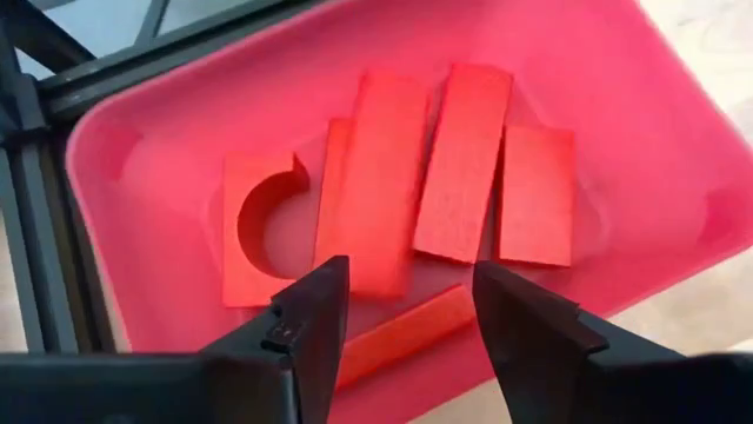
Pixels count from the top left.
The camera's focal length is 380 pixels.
Q1. Approach-axis distance from fingertips to the red block at (477, 94), please. A rough figure will do. Answer in a sentence.
A1. Ignoring sideways offset, the red block at (477, 94) is ahead of the fingertips along the approach axis by 53 mm.

Q2. To point the jaws dead-on at the red block at (477, 94), how much should they move horizontally and vertically in the gripper's frame? A rough figure will do. Answer in a sentence.
A2. In the wrist camera view, aligning the jaws with the red block at (477, 94) takes a move of 26 mm to the right and 49 mm up.

Q3. Report fingertip-to-red bar at (406, 335) range. A rough figure will do. Answer in a sentence.
A3. The gap from the gripper tips to the red bar at (406, 335) is around 44 mm.

